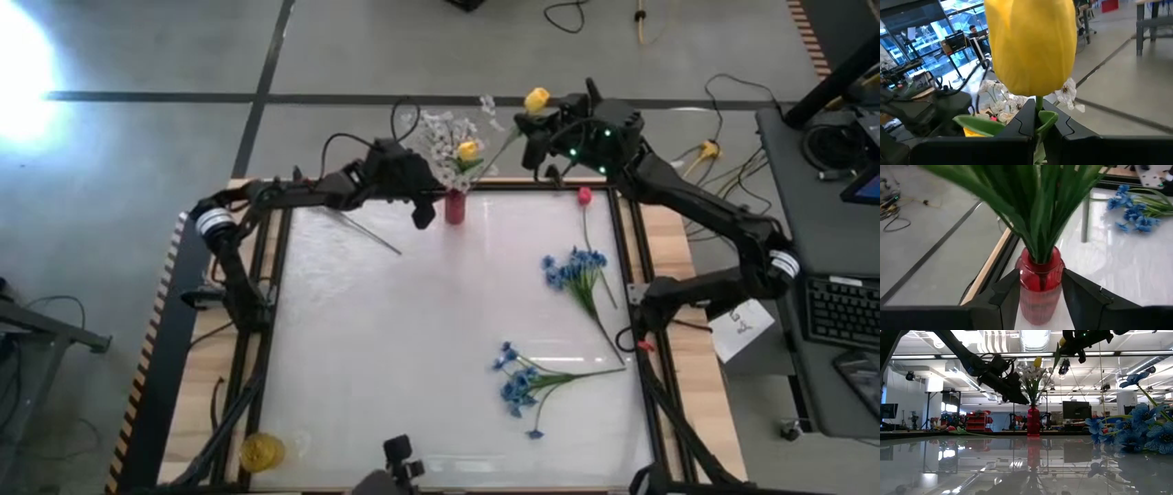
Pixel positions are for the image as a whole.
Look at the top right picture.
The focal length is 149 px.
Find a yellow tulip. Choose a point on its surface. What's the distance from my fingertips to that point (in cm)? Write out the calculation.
Where the fingertips would meet: at (1040, 106), depth: about 10.9 cm
Yellow tulip: at (1031, 43), depth: about 6.9 cm
Ahead = object depth - fingertip depth = 6.9 - 10.9 = -4.0 cm
Right of the fingertips: about -0.8 cm
Down from the fingertips: about -3.6 cm
Total distance = sqrt(ahead^2 + right^2 + down^2) = sqrt((-4.0)^2 + (-0.8)^2 + (-3.6)^2) = 5.4 cm
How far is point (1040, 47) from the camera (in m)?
0.070
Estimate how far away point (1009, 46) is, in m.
0.072
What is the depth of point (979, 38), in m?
4.312
